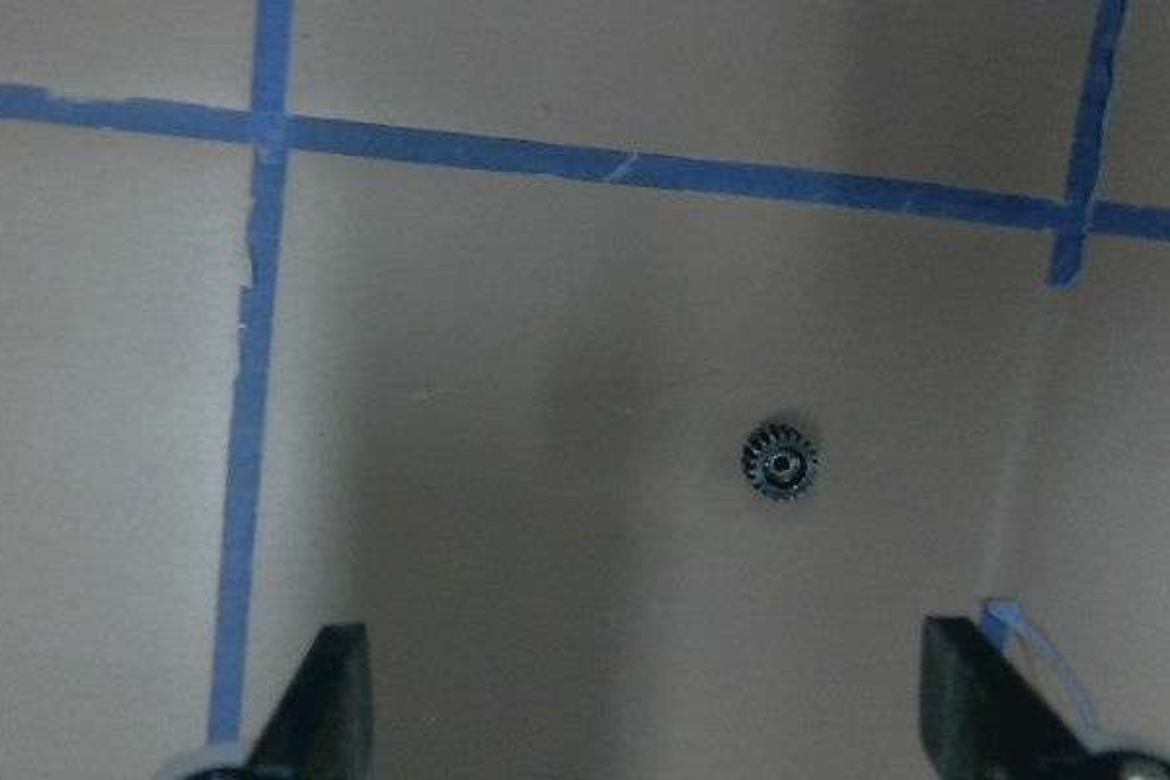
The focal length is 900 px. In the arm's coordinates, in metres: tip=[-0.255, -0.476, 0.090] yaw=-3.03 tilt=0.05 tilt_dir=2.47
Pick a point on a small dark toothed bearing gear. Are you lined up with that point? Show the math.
Small dark toothed bearing gear: pixel (779, 457)
Spot straight below the gripper: (599, 462)
Gap right in the image ≈ 0.052 m
Gap up in the image ≈ 0.000 m
Image right, in the arm's axes = (cos(yaw), sin(yaw)) = (cos(-3.03), sin(-3.03)) = (-0.994, -0.111)
Image up, in the arm's axes = (-sin(yaw), cos(yaw)) = (0.111, -0.994)
Move = gap right × image right + gap up × image up = 0.052 × (-0.994, -0.111) + 0.000 × (0.111, -0.994) = (-0.052, -0.006) m
Goal = tip + move = (-0.255, -0.476) + (-0.052, -0.006) = (-0.307, -0.482) m
Distance to move = √((-0.052)² + (-0.006)²) = 0.052 m
Lined up (within 0.02 m)? 0.052 ≥ 0.02, so no
